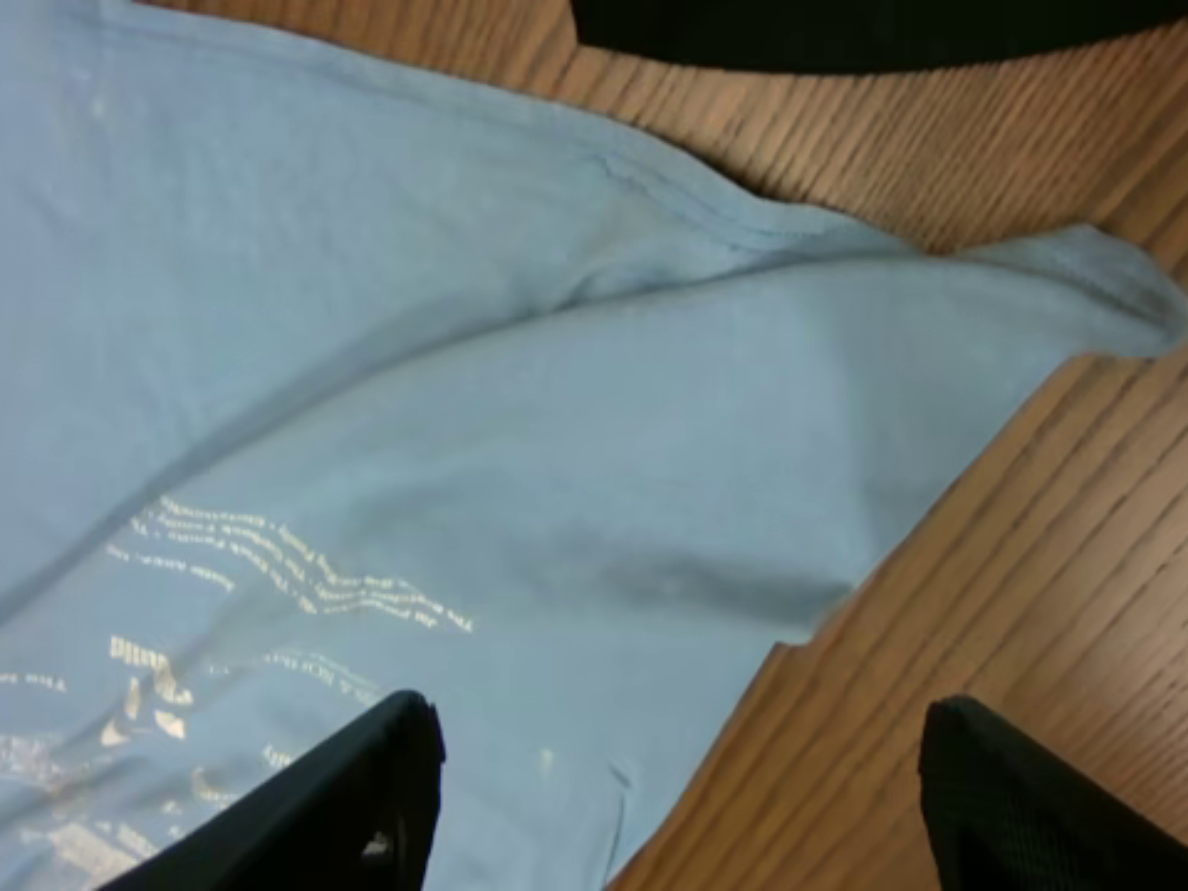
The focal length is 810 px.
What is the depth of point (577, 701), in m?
0.306
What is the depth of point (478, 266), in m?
0.264
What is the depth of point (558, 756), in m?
0.317
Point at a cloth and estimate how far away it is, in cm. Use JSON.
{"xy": [446, 409], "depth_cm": 28.4}
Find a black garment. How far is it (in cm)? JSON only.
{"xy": [909, 45], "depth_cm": 20.8}
